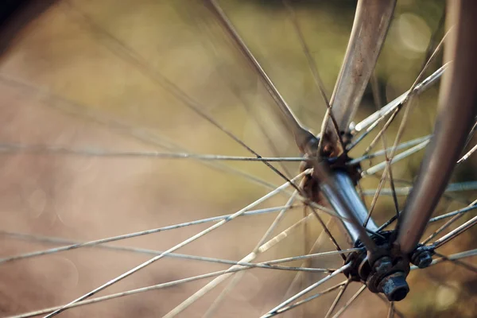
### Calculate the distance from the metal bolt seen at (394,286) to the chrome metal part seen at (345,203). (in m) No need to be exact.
0.05

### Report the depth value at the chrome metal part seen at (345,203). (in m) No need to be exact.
0.33

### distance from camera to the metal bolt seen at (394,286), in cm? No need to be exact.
33

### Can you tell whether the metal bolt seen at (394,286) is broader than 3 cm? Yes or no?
no

